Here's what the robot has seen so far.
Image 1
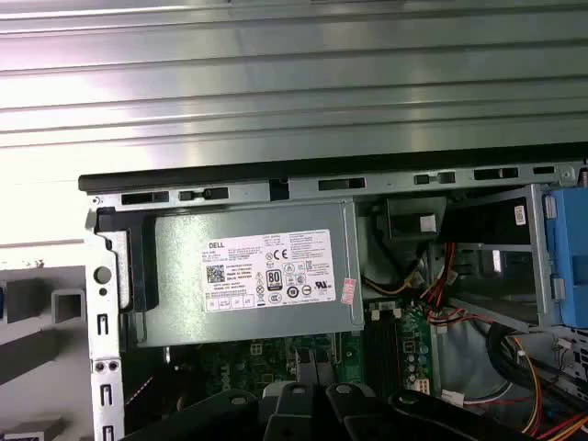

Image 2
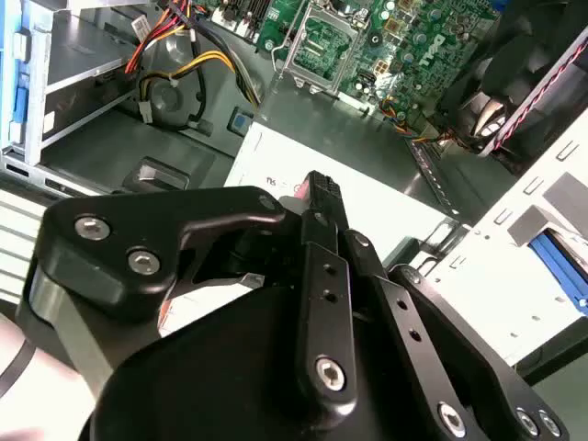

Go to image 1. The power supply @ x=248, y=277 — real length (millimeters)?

119 millimeters

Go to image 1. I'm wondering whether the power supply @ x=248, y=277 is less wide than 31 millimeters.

no

